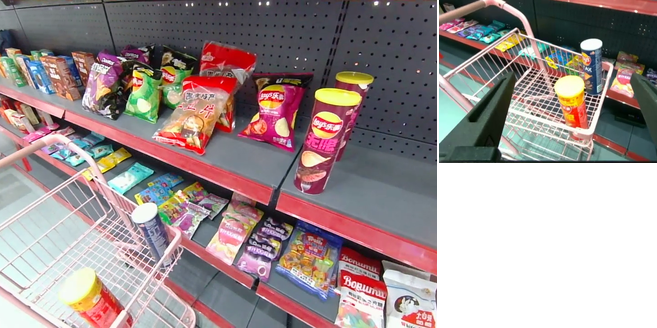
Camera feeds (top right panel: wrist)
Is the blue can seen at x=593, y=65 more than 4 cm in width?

yes

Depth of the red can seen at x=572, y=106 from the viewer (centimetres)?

The red can seen at x=572, y=106 sits about 34.6 cm away.

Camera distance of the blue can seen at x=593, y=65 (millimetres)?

Roughly 493 mm.

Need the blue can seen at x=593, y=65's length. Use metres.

I'd say 0.210 m.

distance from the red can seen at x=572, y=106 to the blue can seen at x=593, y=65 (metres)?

About 0.202 m, straight-line.

